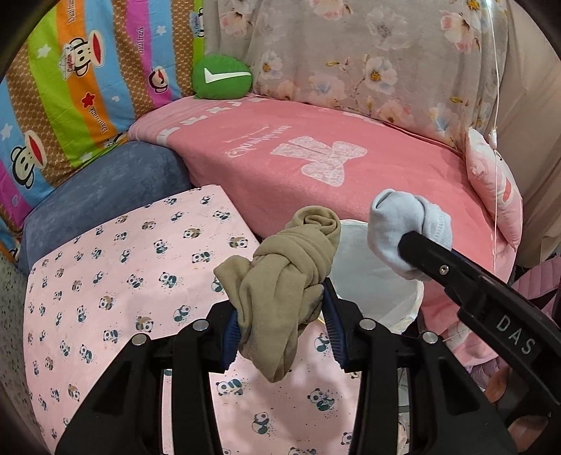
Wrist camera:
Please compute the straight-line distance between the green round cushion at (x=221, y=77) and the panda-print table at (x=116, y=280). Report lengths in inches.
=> roughly 44.0 inches
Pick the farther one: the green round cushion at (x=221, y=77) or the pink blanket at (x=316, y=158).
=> the green round cushion
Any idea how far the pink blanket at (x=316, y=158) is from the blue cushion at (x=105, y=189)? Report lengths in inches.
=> roughly 26.5 inches
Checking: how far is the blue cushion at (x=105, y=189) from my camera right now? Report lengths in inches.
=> roughly 20.3 inches
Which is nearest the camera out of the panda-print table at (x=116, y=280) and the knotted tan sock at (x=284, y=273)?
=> the knotted tan sock
